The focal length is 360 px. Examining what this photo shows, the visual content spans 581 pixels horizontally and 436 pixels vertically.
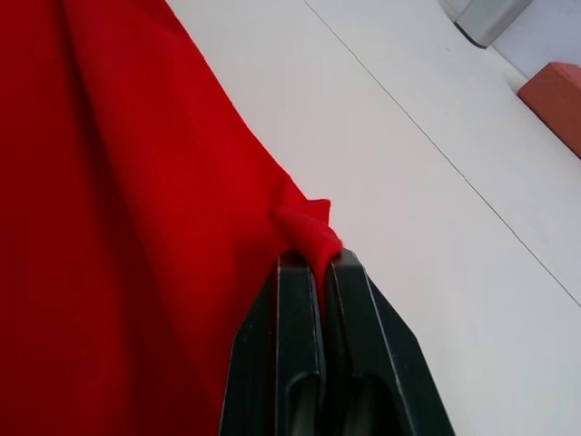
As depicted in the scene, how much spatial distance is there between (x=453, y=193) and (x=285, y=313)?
0.208 meters

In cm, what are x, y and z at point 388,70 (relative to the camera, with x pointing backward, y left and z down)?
(-30.3, -8.3, -12.2)

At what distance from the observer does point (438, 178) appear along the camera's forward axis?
0.789ft

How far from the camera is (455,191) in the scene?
241 millimetres

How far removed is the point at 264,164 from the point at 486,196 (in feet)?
0.594

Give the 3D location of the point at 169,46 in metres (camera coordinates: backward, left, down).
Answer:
(-0.180, 0.062, -0.084)

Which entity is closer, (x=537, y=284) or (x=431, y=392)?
(x=431, y=392)

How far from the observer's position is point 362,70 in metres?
0.282

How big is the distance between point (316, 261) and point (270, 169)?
90 millimetres

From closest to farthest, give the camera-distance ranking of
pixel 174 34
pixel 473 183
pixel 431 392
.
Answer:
1. pixel 431 392
2. pixel 174 34
3. pixel 473 183

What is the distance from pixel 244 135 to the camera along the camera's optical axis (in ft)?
0.535

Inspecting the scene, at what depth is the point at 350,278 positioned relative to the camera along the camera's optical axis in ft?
0.230

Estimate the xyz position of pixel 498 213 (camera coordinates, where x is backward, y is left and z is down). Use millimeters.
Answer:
(-249, -145, 0)

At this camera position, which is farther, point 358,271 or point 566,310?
point 566,310

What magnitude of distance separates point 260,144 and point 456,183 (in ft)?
0.499

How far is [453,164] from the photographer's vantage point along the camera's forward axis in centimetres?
26.0

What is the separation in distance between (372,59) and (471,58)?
21.0 cm

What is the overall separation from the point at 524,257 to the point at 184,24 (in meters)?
0.250

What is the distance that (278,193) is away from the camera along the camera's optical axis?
143 mm

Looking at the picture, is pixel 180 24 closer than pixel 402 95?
Yes

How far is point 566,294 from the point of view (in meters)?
0.228

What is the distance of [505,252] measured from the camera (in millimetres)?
225

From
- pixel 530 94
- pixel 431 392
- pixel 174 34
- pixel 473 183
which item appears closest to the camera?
pixel 431 392
